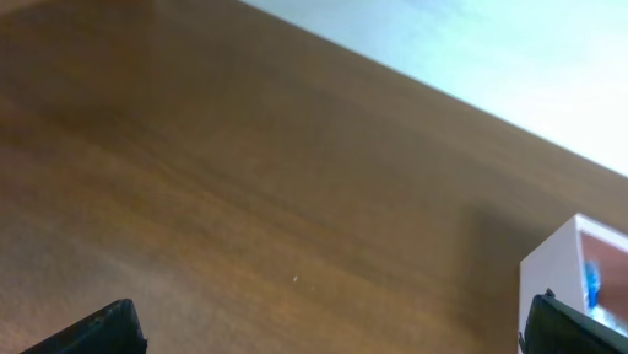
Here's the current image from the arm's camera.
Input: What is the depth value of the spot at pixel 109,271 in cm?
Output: I'd estimate 32.5 cm.
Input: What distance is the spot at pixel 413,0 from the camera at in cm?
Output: 61.2 cm.
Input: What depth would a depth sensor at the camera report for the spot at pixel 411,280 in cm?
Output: 38.8 cm from the camera.
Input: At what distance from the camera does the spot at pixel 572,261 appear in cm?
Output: The spot at pixel 572,261 sits about 34.8 cm away.
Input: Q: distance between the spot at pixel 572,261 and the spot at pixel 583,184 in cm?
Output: About 30.5 cm.
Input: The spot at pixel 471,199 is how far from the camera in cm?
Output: 49.5 cm or so.
